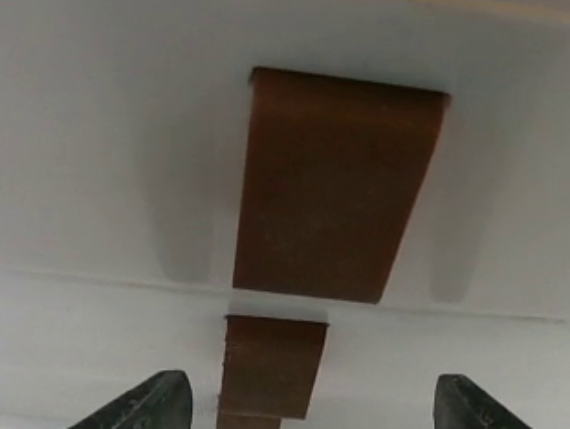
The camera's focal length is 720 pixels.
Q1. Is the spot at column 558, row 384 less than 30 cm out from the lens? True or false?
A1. True.

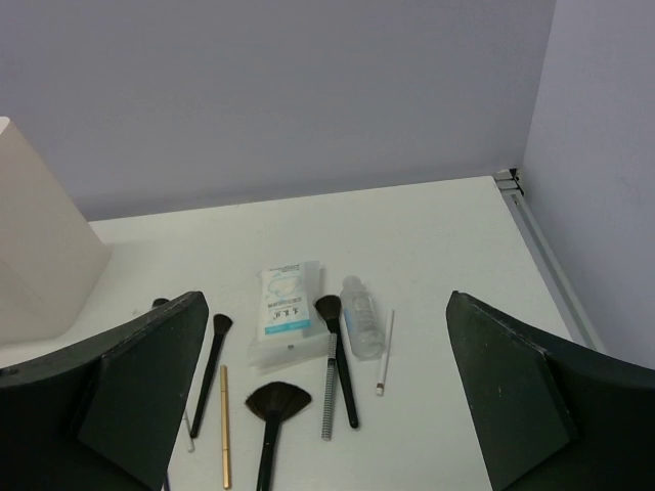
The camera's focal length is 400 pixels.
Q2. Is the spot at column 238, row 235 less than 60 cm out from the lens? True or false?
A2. False.

